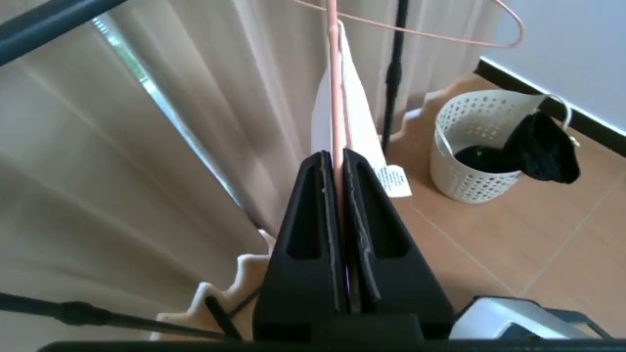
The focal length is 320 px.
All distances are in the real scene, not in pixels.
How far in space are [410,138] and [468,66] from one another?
0.480 m

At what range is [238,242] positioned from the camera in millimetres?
1211

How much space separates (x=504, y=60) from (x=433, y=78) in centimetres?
43.2

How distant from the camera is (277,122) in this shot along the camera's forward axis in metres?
0.882

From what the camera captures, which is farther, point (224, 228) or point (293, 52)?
point (224, 228)

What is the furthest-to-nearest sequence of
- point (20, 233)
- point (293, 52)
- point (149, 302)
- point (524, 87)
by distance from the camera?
point (524, 87), point (149, 302), point (293, 52), point (20, 233)

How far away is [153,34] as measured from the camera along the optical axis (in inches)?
19.64

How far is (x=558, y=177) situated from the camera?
102.7 centimetres

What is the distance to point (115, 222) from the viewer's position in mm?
693

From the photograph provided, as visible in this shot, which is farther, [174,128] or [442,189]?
[442,189]

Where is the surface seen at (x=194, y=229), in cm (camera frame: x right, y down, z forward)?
(-34.5, 16.0, 94.8)

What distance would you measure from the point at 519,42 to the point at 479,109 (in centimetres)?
41.1

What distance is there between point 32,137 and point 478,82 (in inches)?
72.41

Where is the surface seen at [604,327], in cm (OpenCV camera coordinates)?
(100.2, 51.6, 107.9)

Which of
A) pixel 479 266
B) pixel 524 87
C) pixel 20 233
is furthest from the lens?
pixel 524 87

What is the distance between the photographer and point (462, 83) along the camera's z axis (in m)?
1.699

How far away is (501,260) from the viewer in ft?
4.088

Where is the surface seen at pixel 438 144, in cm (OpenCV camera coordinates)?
(48.7, -12.0, 120.9)

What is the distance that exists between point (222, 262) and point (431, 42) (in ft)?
3.728

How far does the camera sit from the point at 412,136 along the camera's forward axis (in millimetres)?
1611

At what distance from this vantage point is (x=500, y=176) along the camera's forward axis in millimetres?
1086

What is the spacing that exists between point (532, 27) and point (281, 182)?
4.171 ft

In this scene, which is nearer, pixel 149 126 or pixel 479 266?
pixel 149 126
